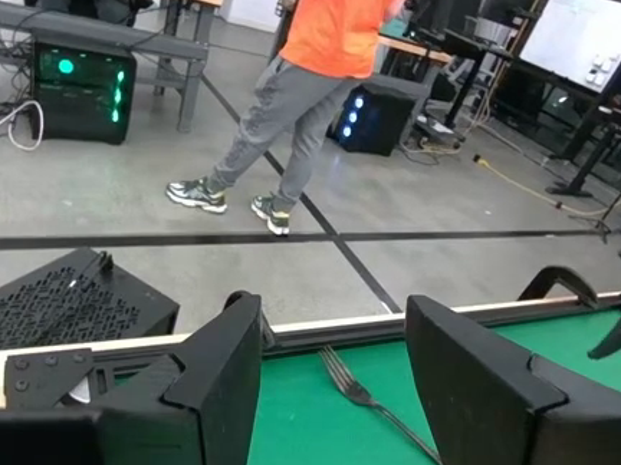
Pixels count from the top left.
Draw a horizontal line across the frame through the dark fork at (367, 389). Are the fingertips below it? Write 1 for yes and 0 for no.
0.
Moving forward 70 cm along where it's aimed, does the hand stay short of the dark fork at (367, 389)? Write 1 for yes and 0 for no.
0
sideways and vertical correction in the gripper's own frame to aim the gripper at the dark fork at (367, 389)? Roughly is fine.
6 cm right / 25 cm down.
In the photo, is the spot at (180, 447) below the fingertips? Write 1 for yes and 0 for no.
1.
